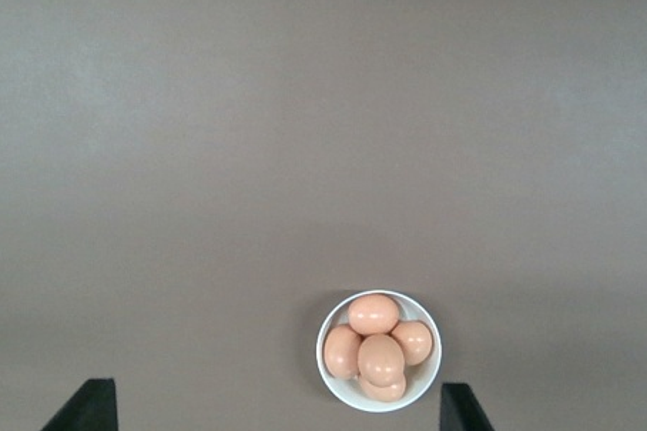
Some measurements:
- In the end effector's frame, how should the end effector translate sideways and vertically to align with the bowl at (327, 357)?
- 21 millimetres right / 138 millimetres down
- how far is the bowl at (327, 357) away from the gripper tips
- 377 millimetres
